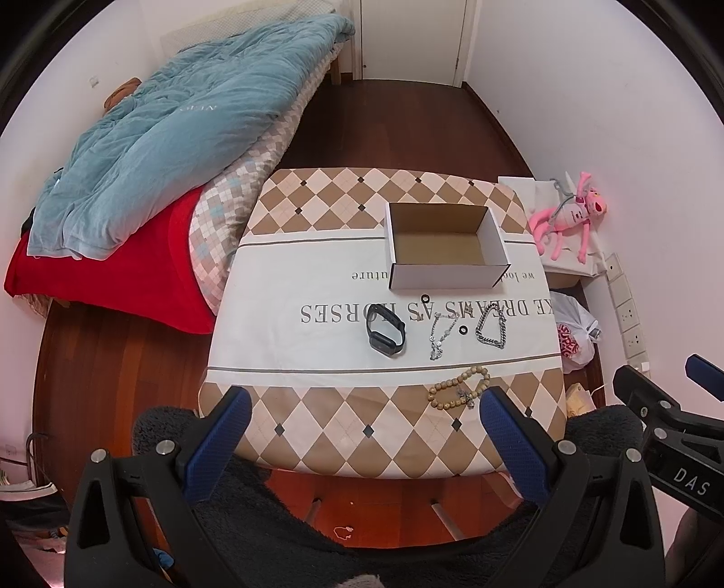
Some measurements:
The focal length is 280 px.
In terms of depth, which comes first from the camera: the black watch or the box at x=438, y=245? Use a full sentence.
Answer:
Looking at the black watch and the box at x=438, y=245, the camera sits closer to the black watch.
What's the minimum gripper opening that fits around the black watch in inches? Use a full sentence.
Answer:
The true width of the black watch is 2.1 inches.
Determine the distance from the box at x=438, y=245 to the black watch at x=380, y=342. Use inches. Use a full sentence.
Answer:
Between the box at x=438, y=245 and the black watch at x=380, y=342, the distance is 8.3 inches.
